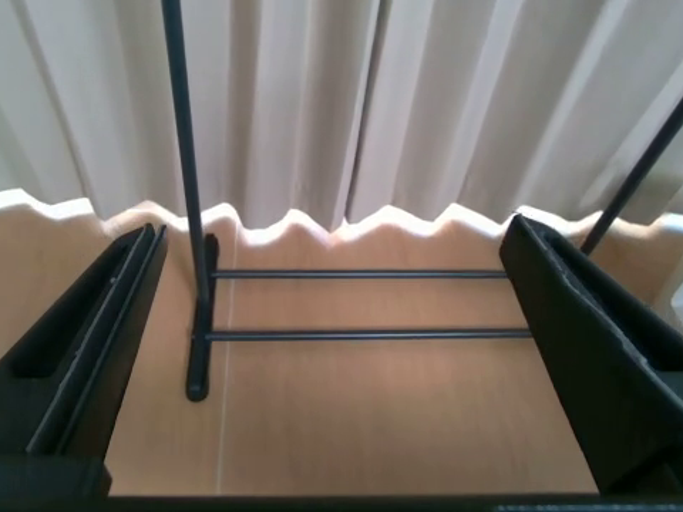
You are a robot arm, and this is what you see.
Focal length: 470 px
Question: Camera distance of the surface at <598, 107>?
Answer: 42.3 inches

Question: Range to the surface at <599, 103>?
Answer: 42.1 inches

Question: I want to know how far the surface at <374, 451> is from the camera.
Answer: 31.9 inches

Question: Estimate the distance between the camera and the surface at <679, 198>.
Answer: 50.8 inches

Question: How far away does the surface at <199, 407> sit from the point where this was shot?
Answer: 32.3 inches

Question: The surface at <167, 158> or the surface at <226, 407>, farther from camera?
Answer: the surface at <167, 158>

